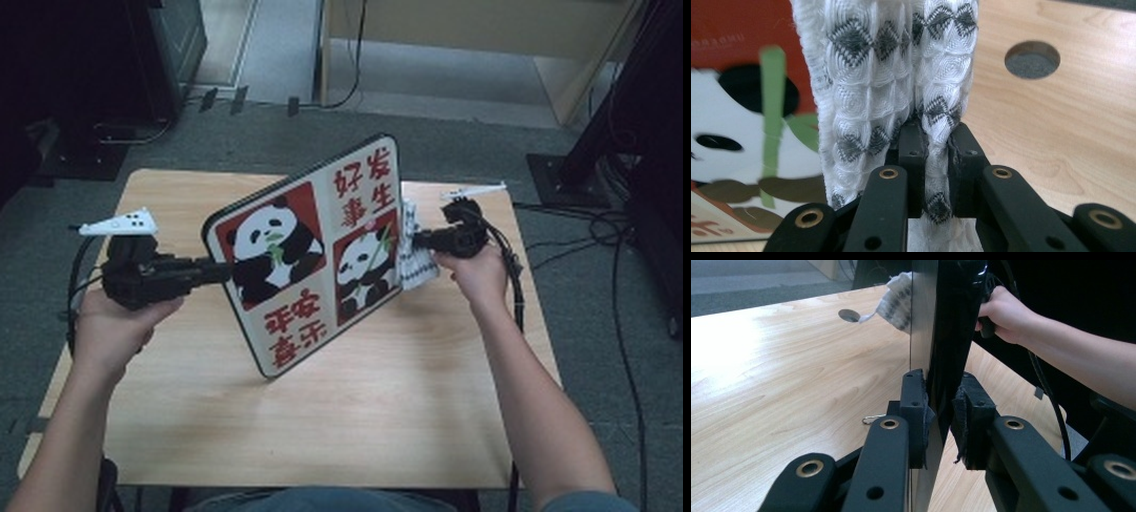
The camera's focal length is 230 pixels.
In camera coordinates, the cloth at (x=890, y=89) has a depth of eight centimetres.
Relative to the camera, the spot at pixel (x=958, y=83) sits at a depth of eight centimetres.
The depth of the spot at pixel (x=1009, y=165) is nineteen centimetres.
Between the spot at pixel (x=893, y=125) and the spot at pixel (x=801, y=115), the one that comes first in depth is the spot at pixel (x=893, y=125).
